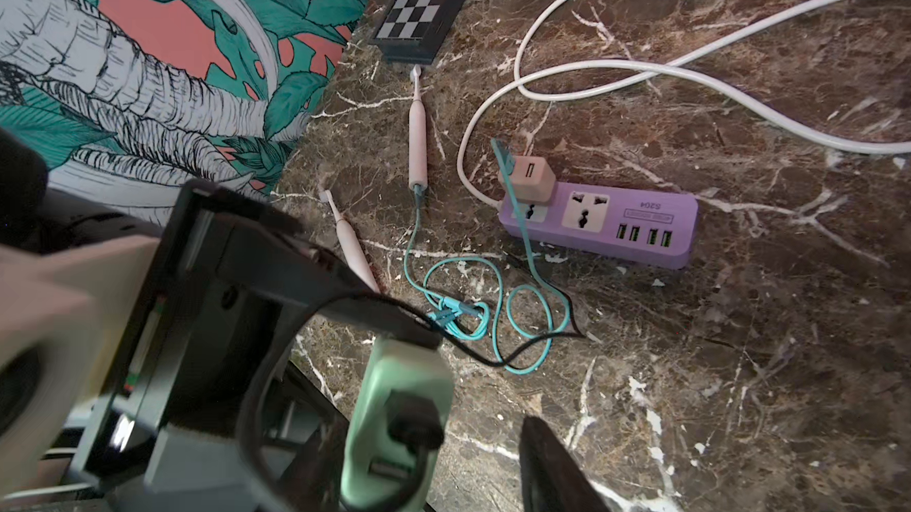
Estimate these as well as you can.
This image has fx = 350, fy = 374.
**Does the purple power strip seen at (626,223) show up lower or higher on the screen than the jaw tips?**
Higher

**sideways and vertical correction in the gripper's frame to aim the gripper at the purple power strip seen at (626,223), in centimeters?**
Right: 16.3 cm / down: 3.2 cm

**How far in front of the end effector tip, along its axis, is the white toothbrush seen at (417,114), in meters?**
Approximately 0.446 m

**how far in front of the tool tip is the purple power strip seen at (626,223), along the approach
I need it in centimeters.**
Approximately 20.0 cm

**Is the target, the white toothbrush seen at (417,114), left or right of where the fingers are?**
Left

